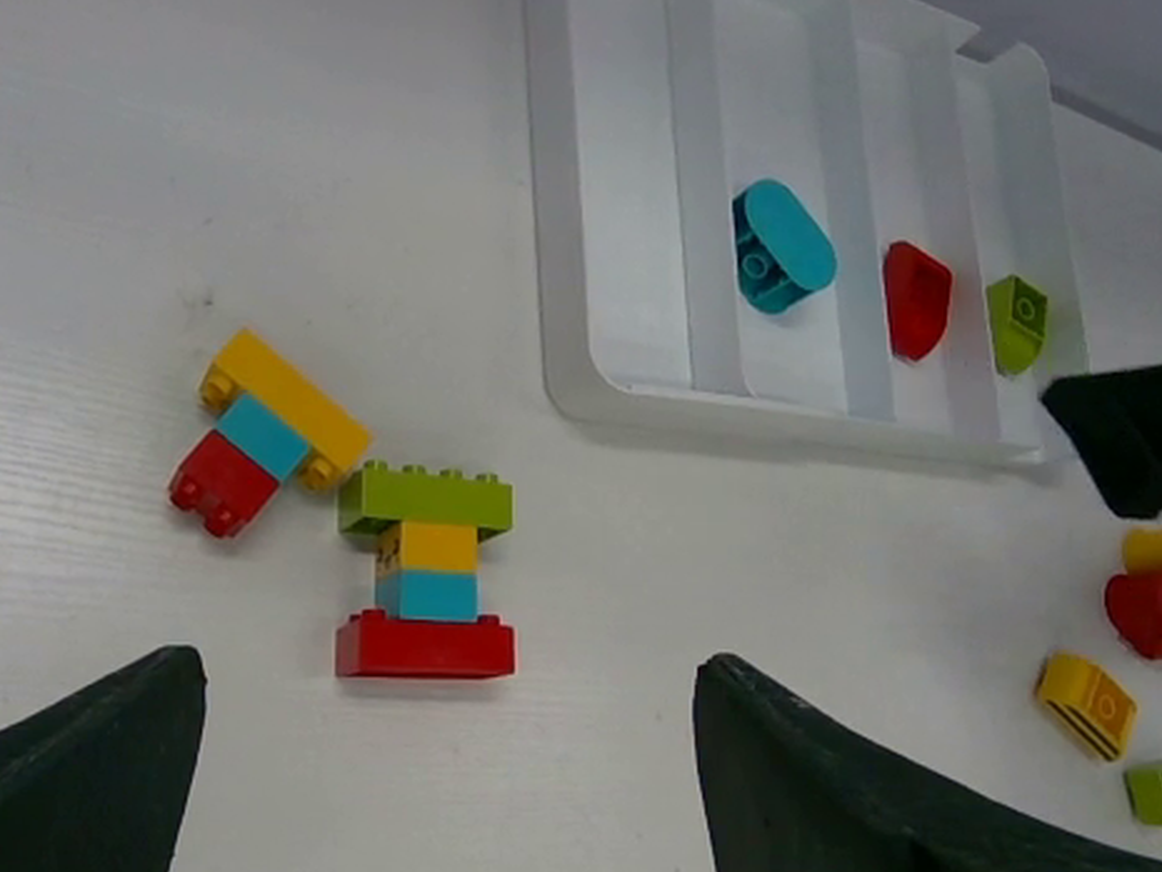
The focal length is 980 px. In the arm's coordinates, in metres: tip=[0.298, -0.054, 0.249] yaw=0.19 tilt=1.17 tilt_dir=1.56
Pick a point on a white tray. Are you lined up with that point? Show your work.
White tray: pixel (700, 71)
Spot straight below the gripper: (188, 746)
Gap right in the image ~ 0.221 m
Gap up in the image ~ 0.340 m
Image right, in the arm's axes = (cos(yaw), sin(yaw)) = (cos(0.19), sin(0.19)) = (0.982, 0.189)
Image up, in the arm's axes = (-sin(yaw), cos(yaw)) = (-0.189, 0.982)
Move = gap right * image right + gap up * image up = 0.221 * (0.982, 0.189) + 0.340 * (-0.189, 0.982) = (0.153, 0.376) m
Goal = tip + move = (0.298, -0.054) + (0.153, 0.376) = (0.451, 0.322) m
Distance to move = sqrt(0.153**2 + 0.376**2) = 0.406 m
Lined up (within 0.02 m)? 0.406 >= 0.02, so no
